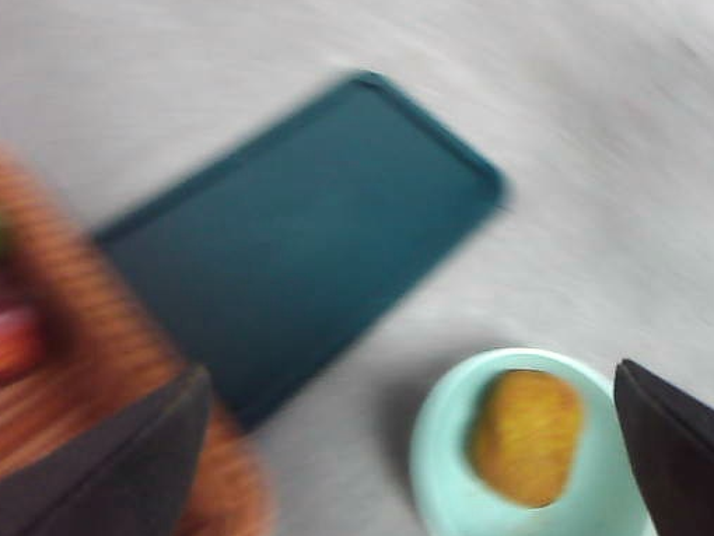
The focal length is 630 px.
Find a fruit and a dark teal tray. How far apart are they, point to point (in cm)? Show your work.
Fruit: pixel (524, 435), depth ≈ 32.9 cm
Dark teal tray: pixel (307, 242), depth ≈ 41.9 cm
Difference in the image plane ≈ 16.1 cm
Depth difference = 41.9 - 32.9 = 9.0 cm
Total distance = √(difference in the image plane² + depth difference²) = √(16.1² + 9.0²) = 18.4 cm
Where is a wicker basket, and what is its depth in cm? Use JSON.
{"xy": [83, 382], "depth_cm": 34.9}
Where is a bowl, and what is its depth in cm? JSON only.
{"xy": [447, 452], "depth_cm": 36.4}
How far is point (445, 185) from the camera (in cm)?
45.7
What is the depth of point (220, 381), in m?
0.36
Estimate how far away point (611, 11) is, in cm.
58.5
